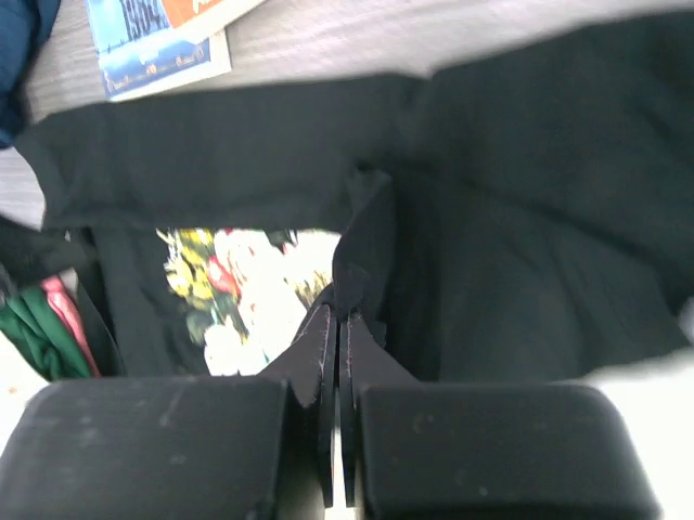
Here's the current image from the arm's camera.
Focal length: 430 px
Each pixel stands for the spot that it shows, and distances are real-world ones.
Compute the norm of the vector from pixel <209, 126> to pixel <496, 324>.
roughly 271 mm
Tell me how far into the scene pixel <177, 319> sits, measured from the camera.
roughly 432 mm
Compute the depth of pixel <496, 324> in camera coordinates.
roughly 273 mm
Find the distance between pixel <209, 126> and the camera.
roughly 351 mm
